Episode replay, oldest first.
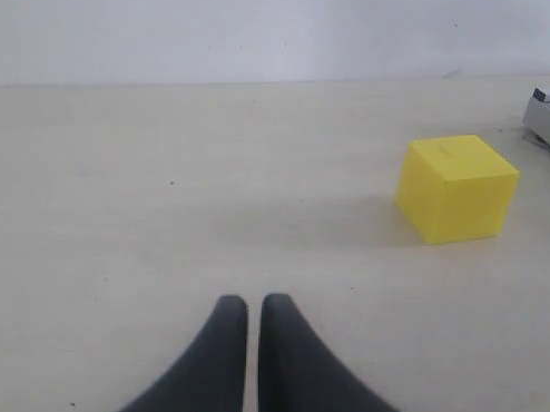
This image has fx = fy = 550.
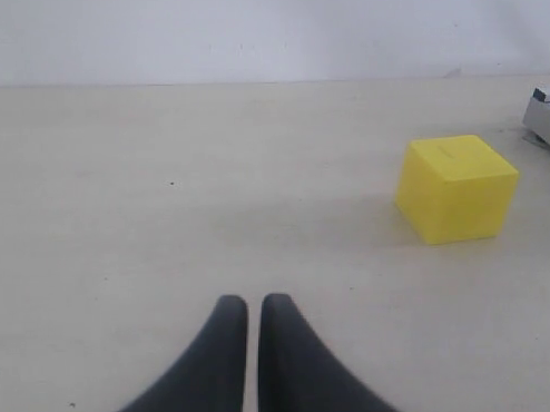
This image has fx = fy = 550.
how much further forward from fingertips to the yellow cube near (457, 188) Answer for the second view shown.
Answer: The yellow cube near (457, 188) is 275 millimetres ahead.
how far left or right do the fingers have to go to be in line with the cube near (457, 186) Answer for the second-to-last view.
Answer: Around 140 millimetres to the right.
